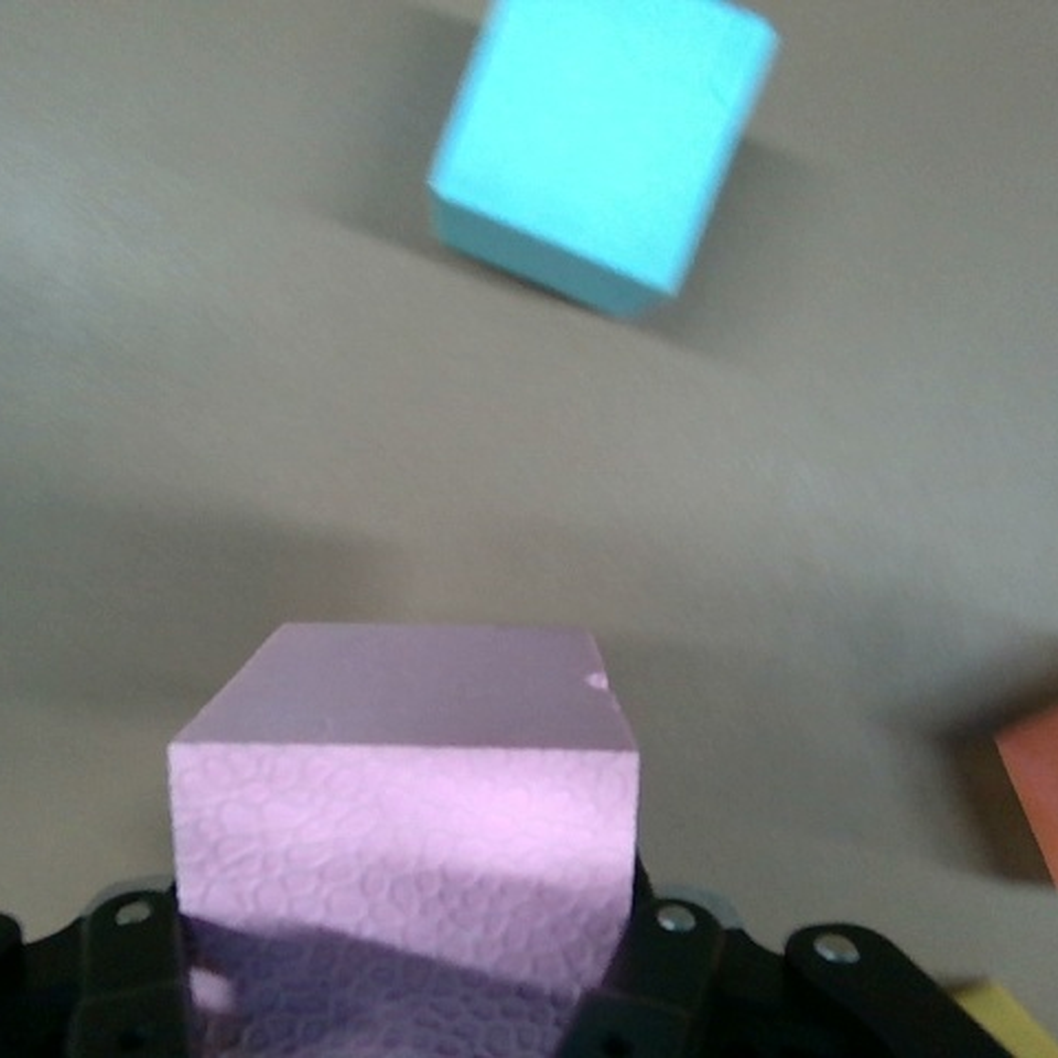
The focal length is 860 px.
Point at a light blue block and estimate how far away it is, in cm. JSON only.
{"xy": [598, 115], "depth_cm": 18.5}
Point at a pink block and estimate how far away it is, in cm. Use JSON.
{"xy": [402, 803], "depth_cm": 10.8}
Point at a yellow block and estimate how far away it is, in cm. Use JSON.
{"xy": [995, 997], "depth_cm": 28.3}
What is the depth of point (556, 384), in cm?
25.3
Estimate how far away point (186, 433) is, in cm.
25.1
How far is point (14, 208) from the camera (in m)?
0.240
